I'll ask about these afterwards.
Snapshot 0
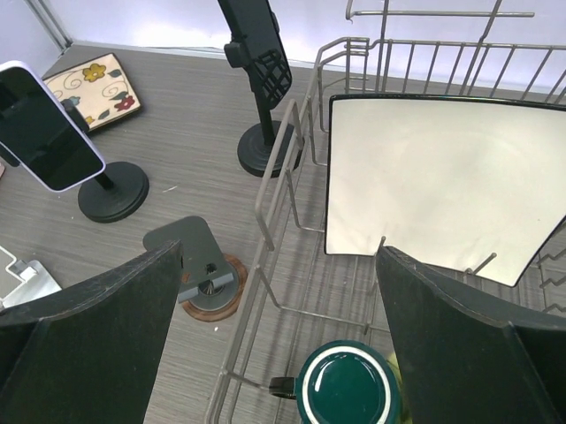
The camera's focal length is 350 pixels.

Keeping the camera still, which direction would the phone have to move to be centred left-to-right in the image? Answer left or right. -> Right.
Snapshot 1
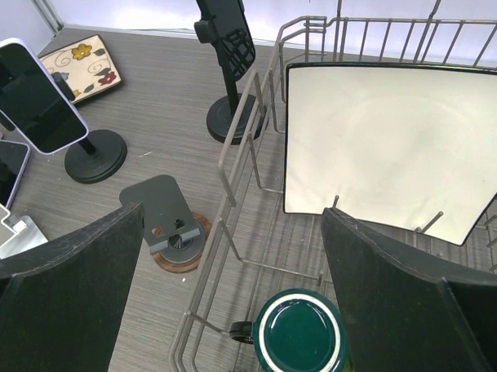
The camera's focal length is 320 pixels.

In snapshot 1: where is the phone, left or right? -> Left.
